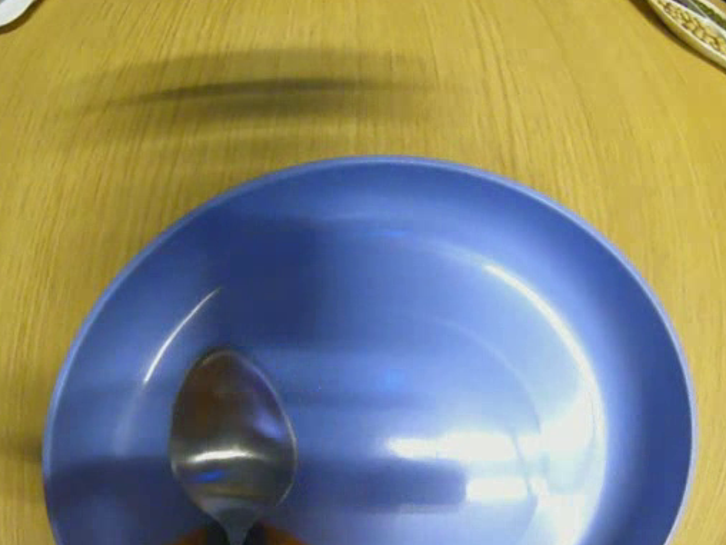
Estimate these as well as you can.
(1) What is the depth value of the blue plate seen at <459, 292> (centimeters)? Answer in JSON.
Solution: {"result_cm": 15.1}
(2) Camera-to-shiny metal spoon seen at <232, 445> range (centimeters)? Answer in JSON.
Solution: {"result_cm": 12.5}
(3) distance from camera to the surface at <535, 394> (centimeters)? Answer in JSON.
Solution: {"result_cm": 14.3}
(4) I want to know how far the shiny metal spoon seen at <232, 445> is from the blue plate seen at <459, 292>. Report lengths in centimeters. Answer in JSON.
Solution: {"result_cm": 9.0}
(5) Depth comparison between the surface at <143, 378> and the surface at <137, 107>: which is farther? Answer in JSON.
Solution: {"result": "surface at <137, 107>"}
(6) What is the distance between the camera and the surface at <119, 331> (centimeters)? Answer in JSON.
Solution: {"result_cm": 12.7}
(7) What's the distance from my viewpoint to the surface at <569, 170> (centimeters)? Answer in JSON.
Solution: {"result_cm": 17.6}
